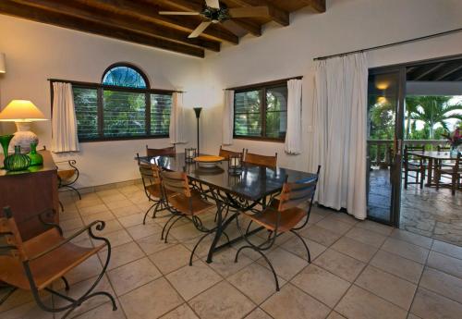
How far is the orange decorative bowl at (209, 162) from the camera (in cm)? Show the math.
Edge pixels: (193, 160), (224, 160)
True size ≈ 37.2 cm
Size in pixels = 224 − 193 = 31 px
Focal length ≈ 240 px
Depth = focal length × true size ÷ size in pixels = 240 × 37.2 ÷ 31 = 288.0 cm
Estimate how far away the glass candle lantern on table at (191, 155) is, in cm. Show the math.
Edge pixels: (190, 147), (190, 163)
True size ≈ 20.6 cm
Size in pixels = 163 − 147 = 16 px
Depth = focal length × true size ÷ size in pixels = 240 × 20.6 ÷ 16 = 309.0 cm
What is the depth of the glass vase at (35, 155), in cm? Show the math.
Edge pixels: (33, 143), (37, 166)
True size ≈ 22.1 cm
Size in pixels = √((37 − 33)² + (166 − 143)²) = 23 px
Depth = focal length × true size ÷ size in pixels = 240 × 22.1 ÷ 23 = 230.6 cm
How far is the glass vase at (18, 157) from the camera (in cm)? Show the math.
Edge pixels: (17, 145), (17, 171)
True size ≈ 20.8 cm
Size in pixels = 171 − 145 = 26 px
Depth = focal length × true size ÷ size in pixels = 240 × 20.8 ÷ 26 = 192.0 cm
